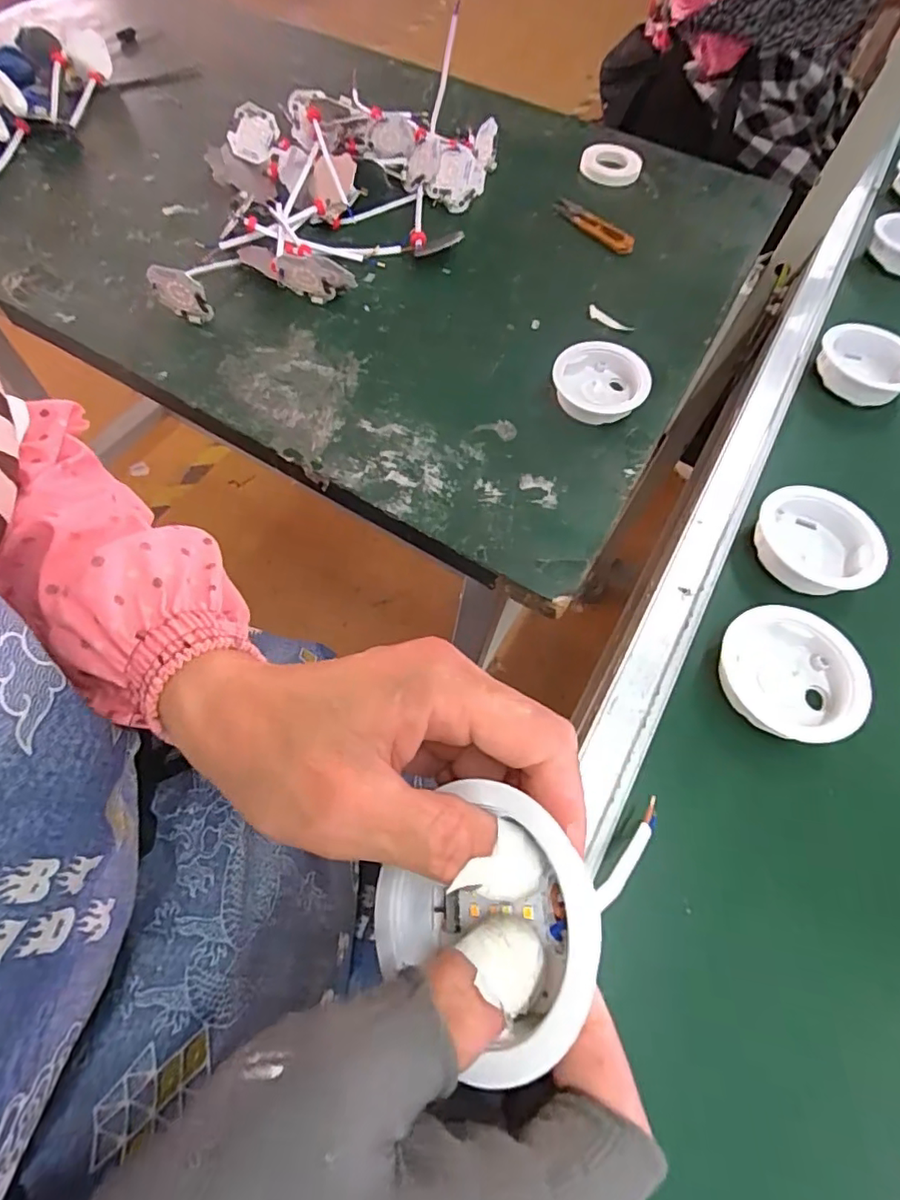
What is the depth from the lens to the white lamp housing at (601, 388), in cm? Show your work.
Edges: (551, 383), (652, 383)
Actual size across the line of sight ≈ 7.9 cm
Size in the image = 652 - 551 = 101 px
Focal length ≈ 570 px
Depth = focal length · actual size / size in the image = 570 · 7.9 / 101 = 44.6 cm
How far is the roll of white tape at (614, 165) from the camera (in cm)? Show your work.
Edges: (579, 165), (643, 165)
Actual size across the line of sight ≈ 7.0 cm
Size in the image = 643 - 579 = 64 px
Depth = focal length · actual size / size in the image = 570 · 7.0 / 64 = 62.3 cm
